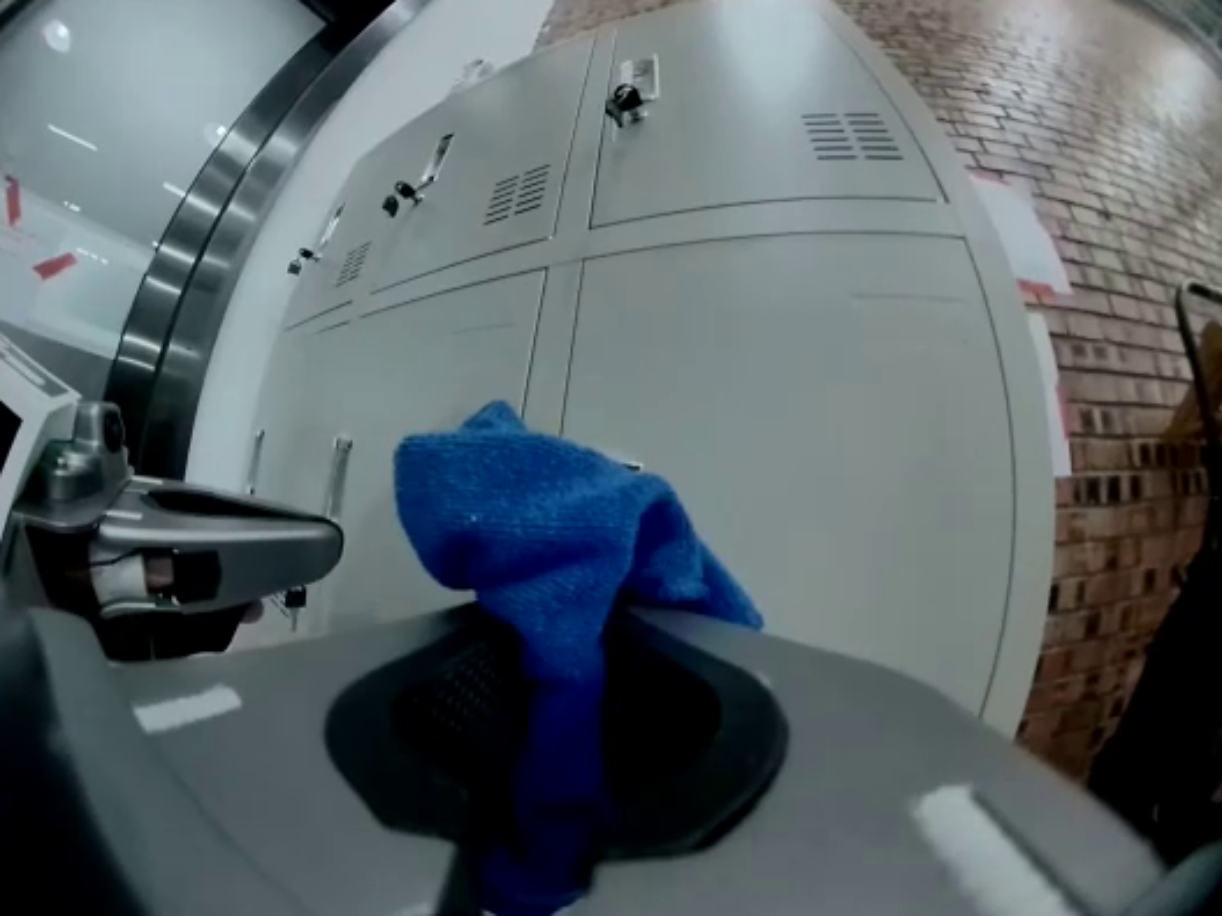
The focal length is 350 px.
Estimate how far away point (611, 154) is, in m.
0.267
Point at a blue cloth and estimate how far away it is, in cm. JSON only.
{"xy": [543, 525], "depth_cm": 7.6}
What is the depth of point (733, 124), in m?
0.220
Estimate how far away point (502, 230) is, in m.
0.300
